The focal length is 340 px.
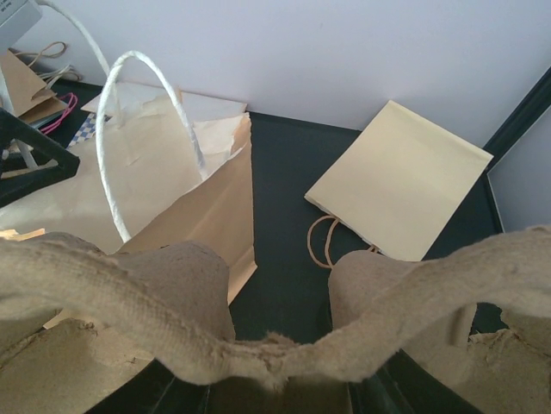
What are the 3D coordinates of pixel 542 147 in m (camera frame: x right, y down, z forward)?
(0.459, -0.103, 0.564)

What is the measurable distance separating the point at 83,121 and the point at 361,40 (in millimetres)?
526

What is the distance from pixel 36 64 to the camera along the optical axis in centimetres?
70.9

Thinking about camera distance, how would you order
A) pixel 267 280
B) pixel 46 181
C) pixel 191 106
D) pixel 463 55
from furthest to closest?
pixel 191 106
pixel 463 55
pixel 267 280
pixel 46 181

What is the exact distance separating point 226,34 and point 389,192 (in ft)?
1.30

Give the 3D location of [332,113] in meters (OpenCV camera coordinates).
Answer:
(0.125, -0.194, 0.693)

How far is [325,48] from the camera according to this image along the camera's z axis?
1.923 feet

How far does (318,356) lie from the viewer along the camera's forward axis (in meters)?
0.07

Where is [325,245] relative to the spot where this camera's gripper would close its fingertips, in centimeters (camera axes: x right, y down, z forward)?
(8.0, 2.5, 43.3)

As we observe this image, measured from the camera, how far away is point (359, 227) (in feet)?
1.77

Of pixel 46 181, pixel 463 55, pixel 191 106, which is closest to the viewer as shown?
pixel 46 181

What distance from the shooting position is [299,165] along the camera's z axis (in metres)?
0.62

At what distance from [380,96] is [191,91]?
38.4 centimetres

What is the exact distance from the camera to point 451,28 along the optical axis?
526mm

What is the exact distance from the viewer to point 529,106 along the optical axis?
591mm

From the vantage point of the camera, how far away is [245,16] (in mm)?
563

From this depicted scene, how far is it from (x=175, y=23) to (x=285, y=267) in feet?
1.53

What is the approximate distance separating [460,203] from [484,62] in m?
0.24

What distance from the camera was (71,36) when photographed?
647 millimetres

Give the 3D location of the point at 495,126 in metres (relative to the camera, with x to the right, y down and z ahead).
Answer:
(0.438, -0.160, 0.654)

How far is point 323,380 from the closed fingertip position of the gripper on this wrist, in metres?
0.04

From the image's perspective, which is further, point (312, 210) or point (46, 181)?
point (312, 210)

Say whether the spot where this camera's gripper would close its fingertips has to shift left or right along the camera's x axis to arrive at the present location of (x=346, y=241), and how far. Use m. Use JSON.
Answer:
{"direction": "right", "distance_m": 0.115}

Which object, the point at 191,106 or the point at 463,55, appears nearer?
the point at 463,55

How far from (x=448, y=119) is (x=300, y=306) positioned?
1.563 feet

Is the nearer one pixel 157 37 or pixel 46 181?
pixel 46 181

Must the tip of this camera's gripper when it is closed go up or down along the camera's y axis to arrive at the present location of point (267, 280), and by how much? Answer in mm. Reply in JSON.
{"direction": "down", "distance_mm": 72}
